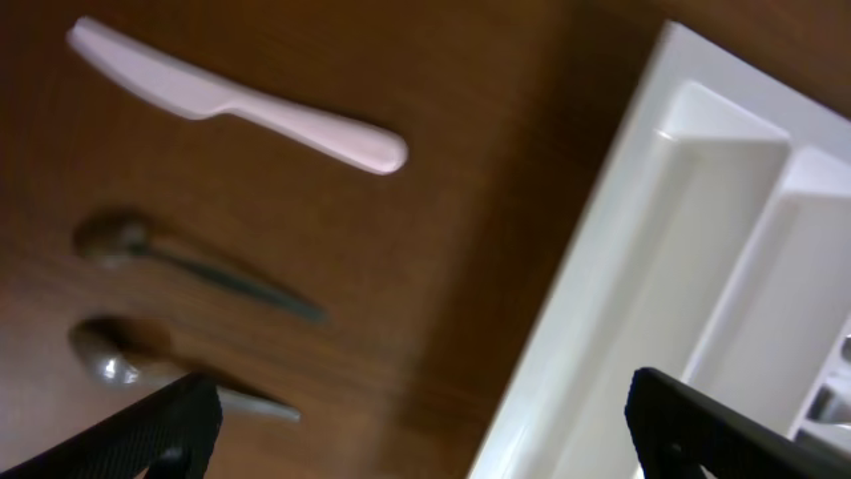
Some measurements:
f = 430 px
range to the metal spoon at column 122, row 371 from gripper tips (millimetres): 223
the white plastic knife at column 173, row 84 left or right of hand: left
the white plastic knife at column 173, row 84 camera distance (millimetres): 220
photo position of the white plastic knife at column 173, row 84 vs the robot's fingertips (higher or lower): higher
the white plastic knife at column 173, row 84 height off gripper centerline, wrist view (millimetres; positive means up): 47
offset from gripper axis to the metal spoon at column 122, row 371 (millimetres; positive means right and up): -168, -98
